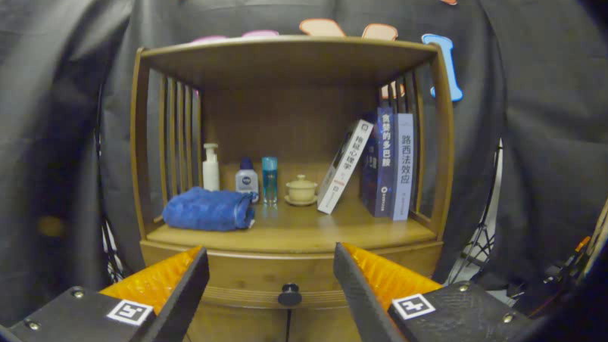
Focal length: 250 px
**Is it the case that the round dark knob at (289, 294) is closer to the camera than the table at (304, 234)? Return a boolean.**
true

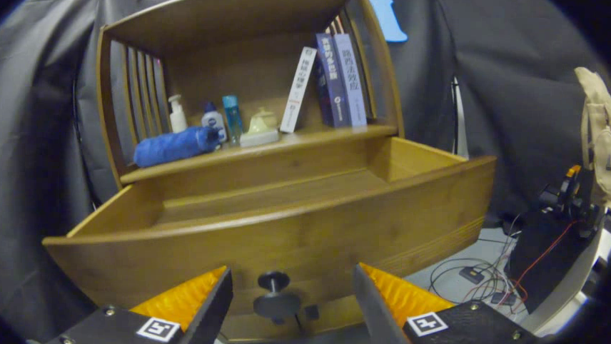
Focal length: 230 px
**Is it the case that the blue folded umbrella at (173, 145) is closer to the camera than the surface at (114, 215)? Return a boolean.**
false

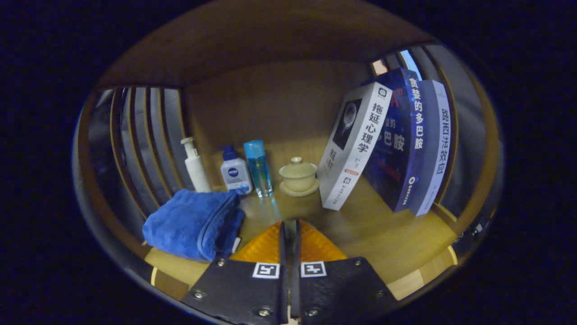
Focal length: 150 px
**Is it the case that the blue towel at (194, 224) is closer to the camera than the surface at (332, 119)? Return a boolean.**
true

